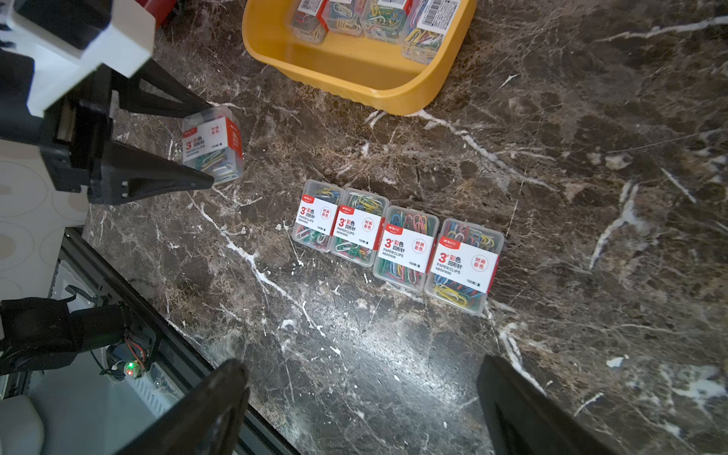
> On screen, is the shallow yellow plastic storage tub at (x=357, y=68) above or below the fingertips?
above
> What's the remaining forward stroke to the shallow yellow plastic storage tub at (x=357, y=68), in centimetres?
28.2
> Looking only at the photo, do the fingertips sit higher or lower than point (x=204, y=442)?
higher
